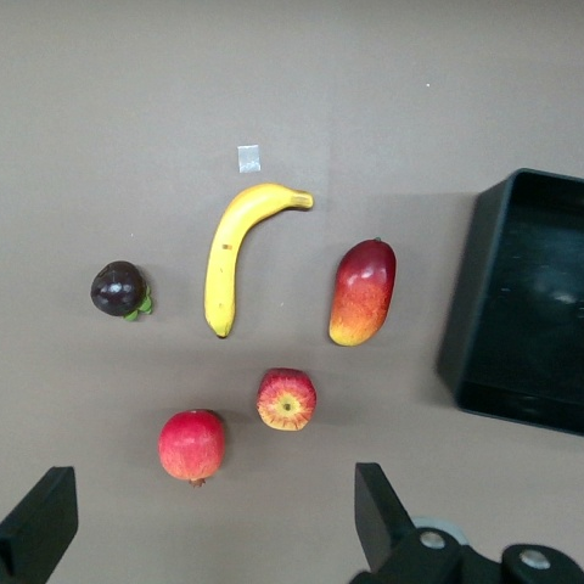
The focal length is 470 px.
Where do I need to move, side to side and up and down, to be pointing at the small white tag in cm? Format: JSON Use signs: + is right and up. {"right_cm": 0.9, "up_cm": 18.7}
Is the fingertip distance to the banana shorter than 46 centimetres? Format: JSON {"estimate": true}
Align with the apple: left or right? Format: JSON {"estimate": "right"}
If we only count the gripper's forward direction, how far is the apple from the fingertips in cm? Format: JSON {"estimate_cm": 33.7}
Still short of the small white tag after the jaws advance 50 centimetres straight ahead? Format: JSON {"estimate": false}
